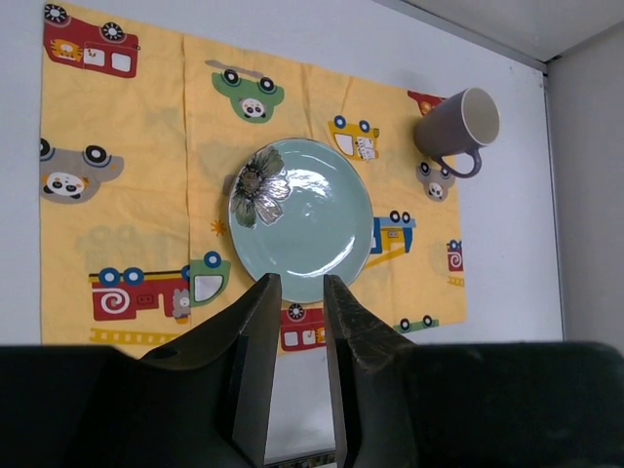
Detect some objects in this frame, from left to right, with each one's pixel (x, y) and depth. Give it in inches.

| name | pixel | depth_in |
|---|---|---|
| yellow cloth placemat | [145, 130] | 15.5 |
| light blue plate | [298, 212] | 18.5 |
| gray mug | [467, 121] | 20.4 |

